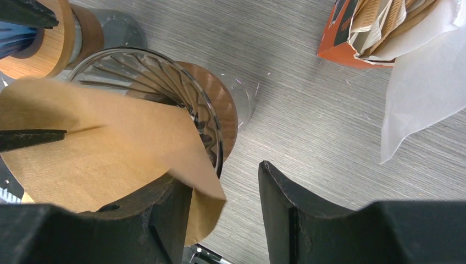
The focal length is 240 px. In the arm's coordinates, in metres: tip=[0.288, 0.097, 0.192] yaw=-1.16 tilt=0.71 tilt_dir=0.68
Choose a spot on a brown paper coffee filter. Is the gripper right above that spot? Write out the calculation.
Brown paper coffee filter: pixel (118, 151)
Going straight down, the gripper lands at: (225, 163)
Gap right in the picture ≈ -0.072 m
Gap up in the picture ≈ 0.004 m
Picture right, in the arm's axes = (cos(yaw), sin(yaw)) = (cos(-1.16), sin(-1.16)) = (0.399, -0.917)
Picture up, in the arm's axes = (-sin(yaw), cos(yaw)) = (0.917, 0.399)
Move = gap right × picture right + gap up × picture up = -0.072 × (0.399, -0.917) + 0.004 × (0.917, 0.399) = (-0.025, 0.068) m
Goal = tip + move = (0.288, 0.097) + (-0.025, 0.068) = (0.263, 0.165) m
Length of the move = √((-0.025)² + 0.068²) = 0.072 m
Lined up (within 0.02 m)? 0.072 ≥ 0.02, so no
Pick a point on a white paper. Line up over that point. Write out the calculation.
White paper: pixel (426, 90)
Going straight down, the gripper lands at: (225, 163)
Gap right in the picture ≈ 0.106 m
Gap up in the picture ≈ 0.045 m
Picture right, in the arm's axes = (cos(yaw), sin(yaw)) = (cos(-1.16), sin(-1.16)) = (0.399, -0.917)
Picture up, in the arm's axes = (-sin(yaw), cos(yaw)) = (0.917, 0.399)
Move = gap right × picture right + gap up × picture up = 0.106 × (0.399, -0.917) + 0.045 × (0.917, 0.399) = (0.084, -0.079) m
Goal = tip + move = (0.288, 0.097) + (0.084, -0.079) = (0.372, 0.018) m
Length of the move = √(0.084² + (-0.079)²) = 0.115 m
Lined up before the move (within 0.02 m)? 0.115 ≥ 0.02, so no
